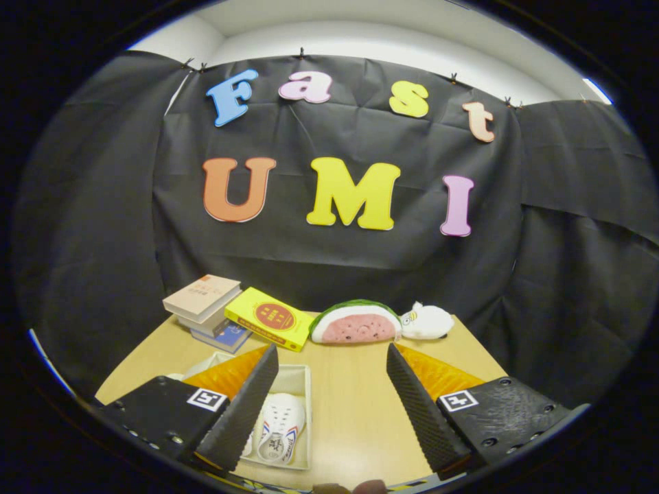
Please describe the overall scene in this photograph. A fisheye view shows a light wooden table holding books, a yellow box-like item, a watermelon-slice plush, a white plush and a shoe in an open box. Two dark gripper fingers with orange parts and square markers extend into the foreground. Behind the table, black fabric hangs with colourful letters reading "Fast UMI".
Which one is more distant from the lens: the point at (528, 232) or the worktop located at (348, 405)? point at (528, 232)
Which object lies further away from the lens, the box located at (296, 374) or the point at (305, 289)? point at (305, 289)
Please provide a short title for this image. Robot Gripper Before a Tabletop of Assorted Objects
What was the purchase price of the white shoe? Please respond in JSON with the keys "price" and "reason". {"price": null, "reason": "The photo does not show what the shoe cost."}
